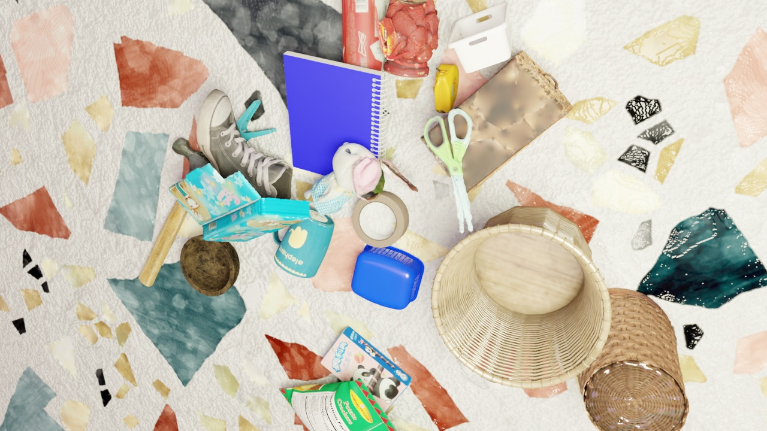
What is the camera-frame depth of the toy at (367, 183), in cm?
88.2
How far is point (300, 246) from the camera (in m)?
0.930
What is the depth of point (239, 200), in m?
0.884
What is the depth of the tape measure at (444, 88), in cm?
82.7
